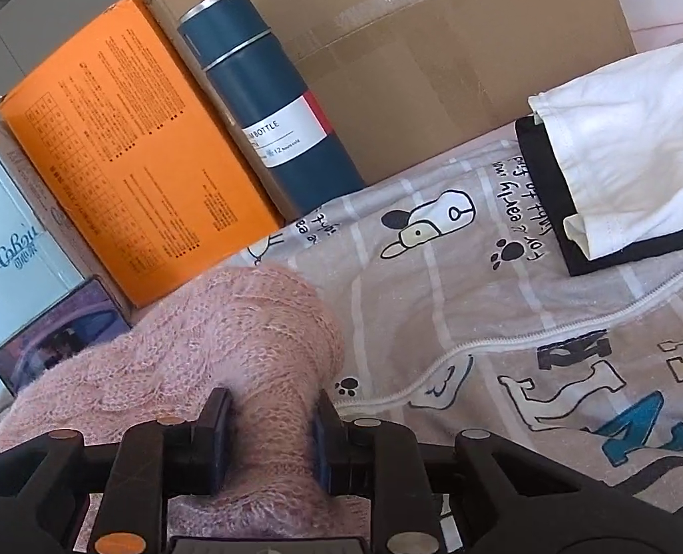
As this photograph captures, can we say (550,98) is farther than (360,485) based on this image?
Yes

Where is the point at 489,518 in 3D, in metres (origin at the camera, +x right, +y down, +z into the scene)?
(0.024, 0.037, 0.068)

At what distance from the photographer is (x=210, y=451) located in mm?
90

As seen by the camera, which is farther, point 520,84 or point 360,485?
point 520,84

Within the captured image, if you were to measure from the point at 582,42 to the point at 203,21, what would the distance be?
0.340 meters

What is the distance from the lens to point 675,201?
0.581 feet

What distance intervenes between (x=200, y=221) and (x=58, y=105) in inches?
7.58

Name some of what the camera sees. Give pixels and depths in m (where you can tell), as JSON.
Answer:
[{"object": "bunched pink sweater", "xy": [255, 319]}, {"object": "cartoon-print bedsheet", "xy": [582, 306], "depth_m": 0.197}]

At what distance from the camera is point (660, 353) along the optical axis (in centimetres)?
15.0

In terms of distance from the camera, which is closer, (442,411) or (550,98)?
(442,411)

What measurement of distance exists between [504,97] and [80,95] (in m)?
0.408

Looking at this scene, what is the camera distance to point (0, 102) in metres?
0.407

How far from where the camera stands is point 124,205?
0.470 meters

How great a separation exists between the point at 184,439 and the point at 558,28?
46.2cm

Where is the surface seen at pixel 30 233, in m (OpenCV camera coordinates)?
(-0.301, -0.044, 0.416)

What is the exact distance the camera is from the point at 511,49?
405mm

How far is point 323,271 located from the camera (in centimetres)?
31.8

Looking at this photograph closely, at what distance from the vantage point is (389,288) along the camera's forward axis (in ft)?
0.921
